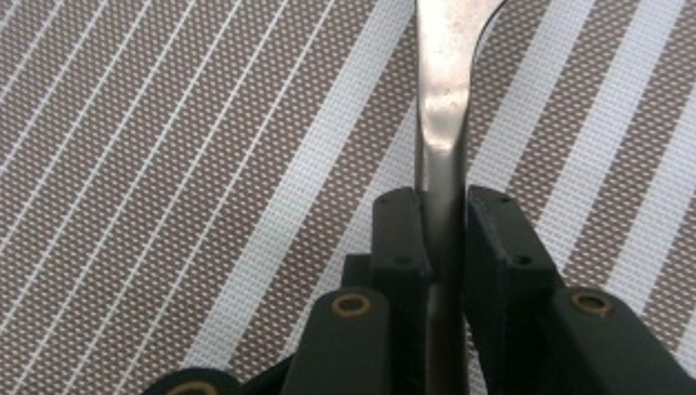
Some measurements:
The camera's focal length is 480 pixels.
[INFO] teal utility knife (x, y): teal utility knife not found
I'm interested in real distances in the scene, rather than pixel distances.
[INFO] pixel [646, 52] → pixel [650, 276] length: 6.3 cm
